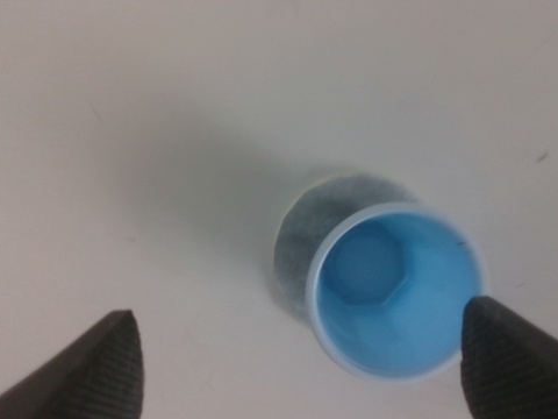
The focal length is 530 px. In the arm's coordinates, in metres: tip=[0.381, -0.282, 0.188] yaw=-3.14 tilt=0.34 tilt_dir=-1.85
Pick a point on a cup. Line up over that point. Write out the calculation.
Cup: pixel (396, 290)
Where the gripper would land: (270, 257)
Error right in the picture ≈ 0.063 m
Error up in the picture ≈ -0.017 m
Picture right, in the arm's axes = (cos(yaw), sin(yaw)) = (cos(-3.14), sin(-3.14)) = (-1.000, -0.002)
Picture up, in the arm's axes = (-sin(yaw), cos(yaw)) = (0.002, -1.000)
Move = error right × picture right + error up × picture up = 0.063 × (-1.000, -0.002) + (-0.017) × (0.002, -1.000) = (-0.063, 0.017) m
Goal = tip + move = (0.381, -0.282) + (-0.063, 0.017) = (0.318, -0.265) m
Length of the move = √((-0.063)² + 0.017²) = 0.065 m
Already lined up (within 0.02 m)? 0.065 ≥ 0.02, so no
